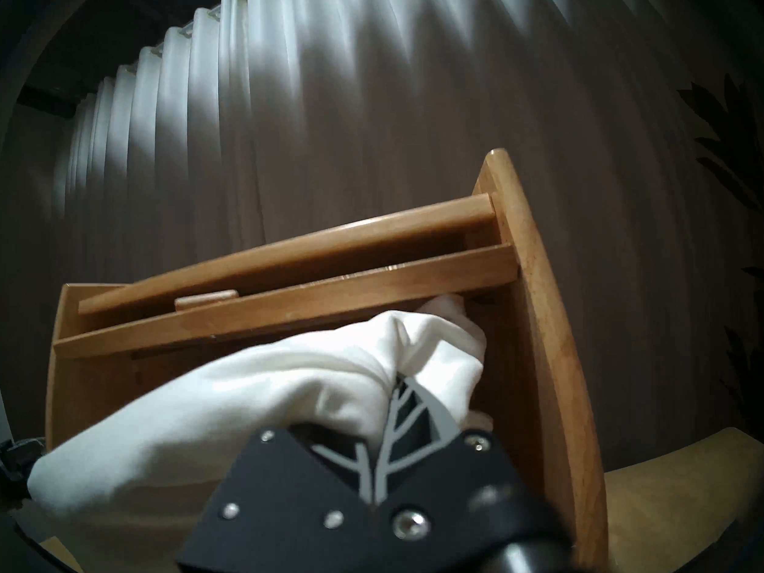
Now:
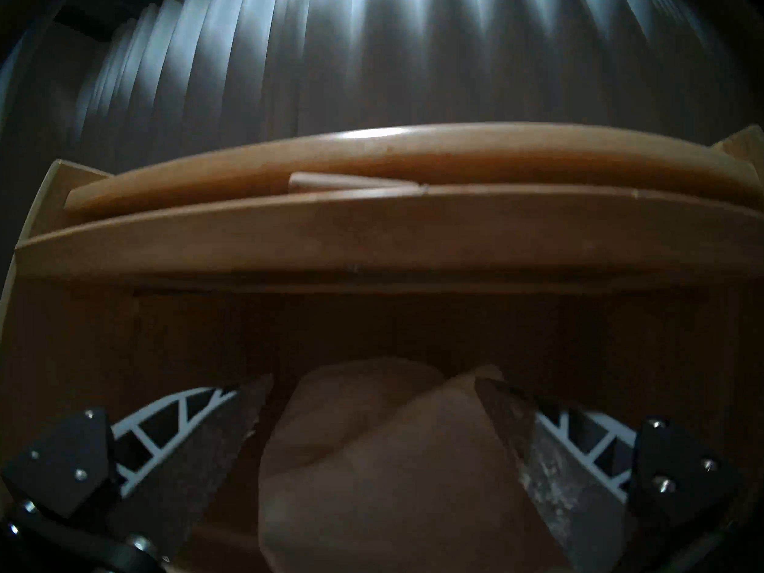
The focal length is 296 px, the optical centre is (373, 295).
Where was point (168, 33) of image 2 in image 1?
[128, 107]
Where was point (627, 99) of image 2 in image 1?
[550, 93]
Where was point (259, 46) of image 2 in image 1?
[211, 112]
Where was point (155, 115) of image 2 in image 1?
[130, 187]
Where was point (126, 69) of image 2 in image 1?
[96, 145]
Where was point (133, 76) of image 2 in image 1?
[103, 150]
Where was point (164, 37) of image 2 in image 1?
[124, 111]
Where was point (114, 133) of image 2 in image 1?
[95, 207]
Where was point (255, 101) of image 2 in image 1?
[217, 163]
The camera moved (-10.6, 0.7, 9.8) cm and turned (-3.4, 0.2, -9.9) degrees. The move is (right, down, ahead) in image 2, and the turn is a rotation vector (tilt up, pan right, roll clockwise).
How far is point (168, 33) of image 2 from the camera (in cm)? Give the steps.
Same point in image 1: (128, 107)
Lens distortion: too large to triangulate
Estimated depth ≈ 122.5 cm
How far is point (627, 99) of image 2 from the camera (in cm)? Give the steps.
Same point in image 1: (550, 93)
Lens distortion: too large to triangulate
Estimated depth ≈ 74.8 cm
